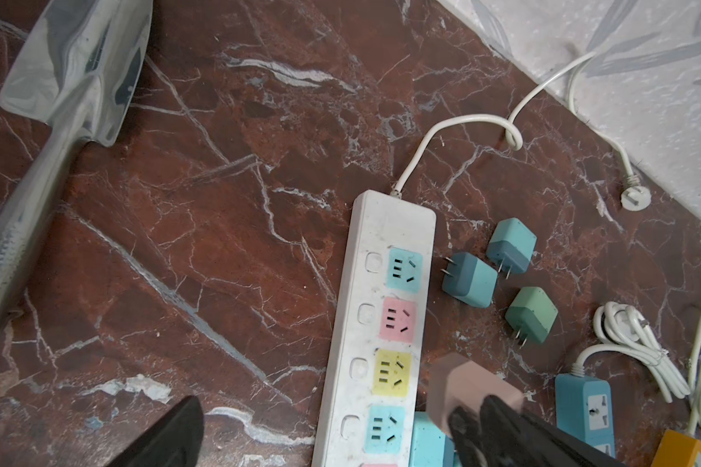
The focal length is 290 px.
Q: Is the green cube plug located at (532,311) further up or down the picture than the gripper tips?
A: In the picture, the green cube plug located at (532,311) appears further up.
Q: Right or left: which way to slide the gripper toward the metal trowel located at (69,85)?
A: Left, no doubt.
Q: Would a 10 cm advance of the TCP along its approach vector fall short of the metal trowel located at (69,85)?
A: Yes
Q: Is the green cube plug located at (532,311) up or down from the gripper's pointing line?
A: In the gripper's frame, the vertical direction toward the green cube plug located at (532,311) is down.
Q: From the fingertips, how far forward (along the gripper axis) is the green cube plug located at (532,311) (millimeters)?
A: 191 mm in the pointing direction.
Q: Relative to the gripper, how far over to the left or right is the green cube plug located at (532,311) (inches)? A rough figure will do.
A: For the green cube plug located at (532,311): 8 in to the right.
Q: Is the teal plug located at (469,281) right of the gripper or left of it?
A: The answer is right.
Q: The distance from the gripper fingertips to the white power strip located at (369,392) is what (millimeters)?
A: Approximately 159 mm.
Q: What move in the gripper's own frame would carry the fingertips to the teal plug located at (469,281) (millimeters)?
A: In the gripper frame, the offset from the fingertips to the teal plug located at (469,281) is 130 mm to the right, 72 mm down and 184 mm forward.
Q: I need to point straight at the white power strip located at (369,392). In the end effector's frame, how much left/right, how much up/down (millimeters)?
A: The in-plane displacement from the gripper axis to the white power strip located at (369,392) amounts to 24 mm to the right and 120 mm down.
